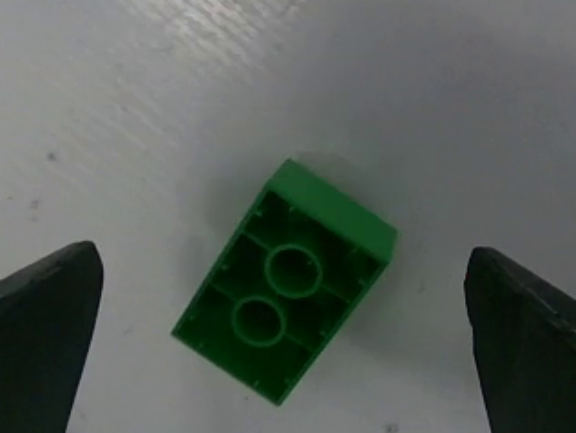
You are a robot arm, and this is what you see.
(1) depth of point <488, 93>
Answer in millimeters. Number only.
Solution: 152
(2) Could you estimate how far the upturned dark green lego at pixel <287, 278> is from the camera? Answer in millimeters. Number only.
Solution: 154
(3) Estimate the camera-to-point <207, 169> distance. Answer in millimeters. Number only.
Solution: 174
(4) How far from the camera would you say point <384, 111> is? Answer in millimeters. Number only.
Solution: 159
